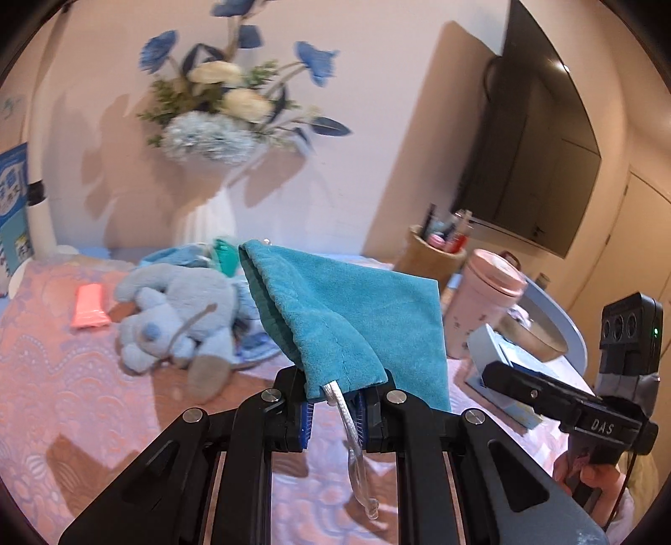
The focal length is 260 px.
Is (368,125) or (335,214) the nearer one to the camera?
(368,125)

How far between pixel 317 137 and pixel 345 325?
36.2 cm

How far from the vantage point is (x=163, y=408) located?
0.165 metres

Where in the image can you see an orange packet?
(89, 305)

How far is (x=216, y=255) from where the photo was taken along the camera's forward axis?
27.7 cm

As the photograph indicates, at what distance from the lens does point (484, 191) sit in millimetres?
407

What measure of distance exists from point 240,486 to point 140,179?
419mm

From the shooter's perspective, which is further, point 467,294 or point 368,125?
point 368,125

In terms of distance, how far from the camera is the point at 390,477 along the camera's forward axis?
171mm

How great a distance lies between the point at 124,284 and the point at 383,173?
436mm

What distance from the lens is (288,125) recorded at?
305 millimetres

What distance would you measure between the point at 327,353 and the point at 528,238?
76.7cm

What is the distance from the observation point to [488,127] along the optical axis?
327 mm

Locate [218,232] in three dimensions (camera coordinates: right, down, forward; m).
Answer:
(-0.138, -0.060, 0.288)

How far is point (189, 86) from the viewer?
0.723 feet

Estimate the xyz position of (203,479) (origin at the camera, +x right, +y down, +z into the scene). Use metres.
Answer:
(-0.033, 0.051, 0.045)

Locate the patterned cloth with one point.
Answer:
[63,377]

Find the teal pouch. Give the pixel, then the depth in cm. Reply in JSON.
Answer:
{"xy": [357, 312], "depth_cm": 10.2}

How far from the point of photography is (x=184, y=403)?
178 millimetres

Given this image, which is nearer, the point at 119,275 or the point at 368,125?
the point at 119,275
